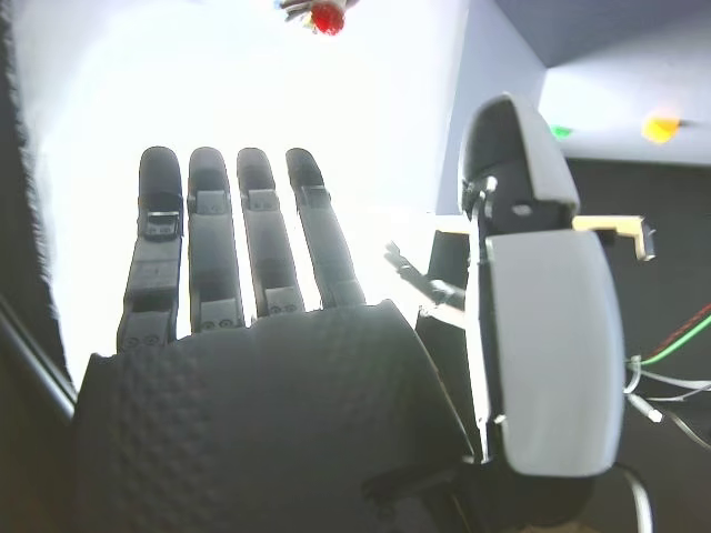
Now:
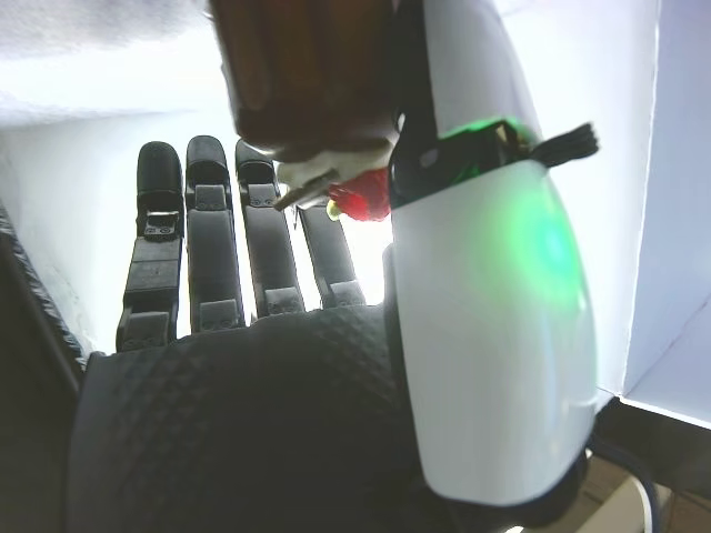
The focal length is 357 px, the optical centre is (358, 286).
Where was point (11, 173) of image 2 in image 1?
out of view
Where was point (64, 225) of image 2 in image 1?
[62, 36]
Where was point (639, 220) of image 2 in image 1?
[452, 106]
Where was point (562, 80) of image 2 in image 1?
[429, 32]
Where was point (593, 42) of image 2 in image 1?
[444, 15]
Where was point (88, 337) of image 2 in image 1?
[43, 133]
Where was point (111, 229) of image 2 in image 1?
[101, 55]
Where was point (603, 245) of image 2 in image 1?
[435, 122]
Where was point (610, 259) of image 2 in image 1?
[437, 129]
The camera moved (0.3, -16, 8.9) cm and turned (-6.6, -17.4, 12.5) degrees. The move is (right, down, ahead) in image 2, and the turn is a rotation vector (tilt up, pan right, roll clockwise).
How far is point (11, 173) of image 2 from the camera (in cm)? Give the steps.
Same point in image 1: out of view, so can't triangulate
Depth by eye ≈ 22.9 cm
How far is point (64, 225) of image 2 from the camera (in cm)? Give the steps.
Same point in image 1: (62, 36)
Lens distortion: too large to triangulate
Depth by eye ≈ 24.7 cm
